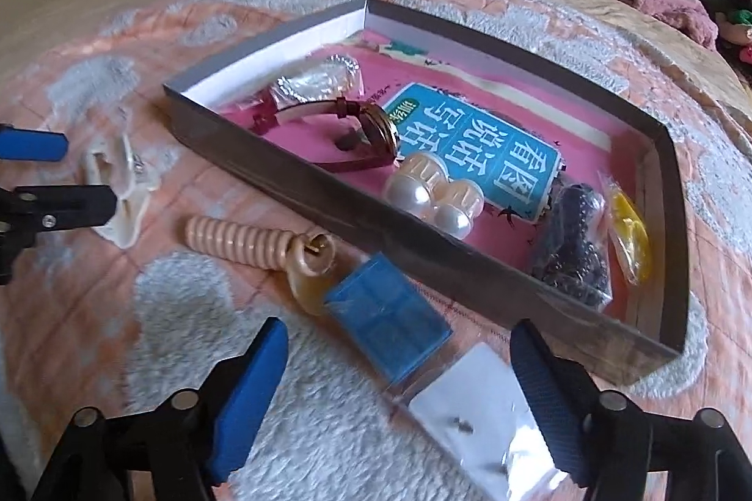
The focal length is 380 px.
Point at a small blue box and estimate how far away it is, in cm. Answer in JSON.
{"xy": [377, 307], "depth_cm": 13.8}
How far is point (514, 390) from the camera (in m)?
0.14
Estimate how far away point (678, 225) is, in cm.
17.9
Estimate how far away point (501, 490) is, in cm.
11.7
